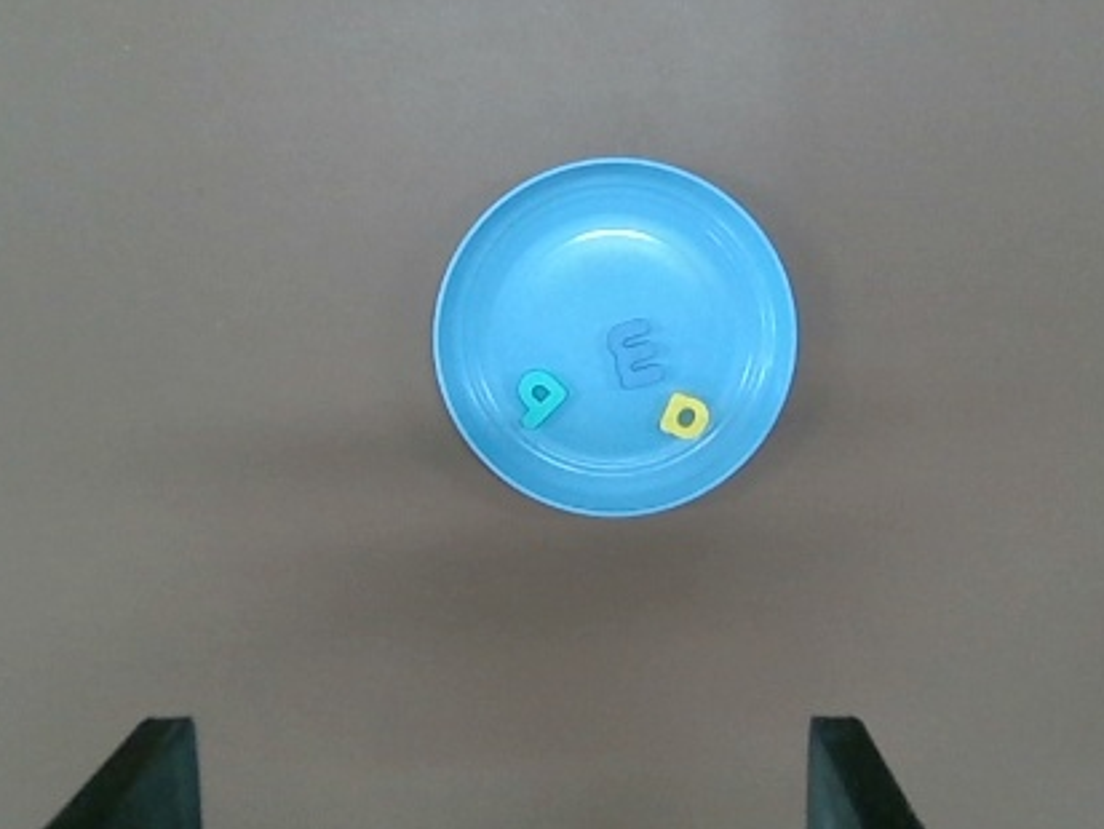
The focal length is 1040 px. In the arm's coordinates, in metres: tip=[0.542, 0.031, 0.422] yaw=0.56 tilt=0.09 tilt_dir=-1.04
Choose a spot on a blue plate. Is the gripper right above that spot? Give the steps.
Blue plate: at (613, 322)
Spot straight below the gripper: (555, 326)
Offset right in the picture ≈ 0.032 m
Offset up in the picture ≈ 0.001 m
Picture right, in the arm's axes = (cos(yaw), sin(yaw)) = (cos(0.56), sin(0.56)) = (0.847, 0.531)
Picture up, in the arm's axes = (-sin(yaw), cos(yaw)) = (-0.531, 0.847)
Move = offset right × picture right + offset up × picture up = 0.032 × (0.847, 0.531) + 0.001 × (-0.531, 0.847) = (0.027, 0.018) m
Goal = tip + move = (0.542, 0.031) + (0.027, 0.018) = (0.569, 0.049) m
Distance to move = √(0.027² + 0.018²) = 0.032 m
Lined up (within 0.02 m)? 0.032 ≥ 0.02, so no
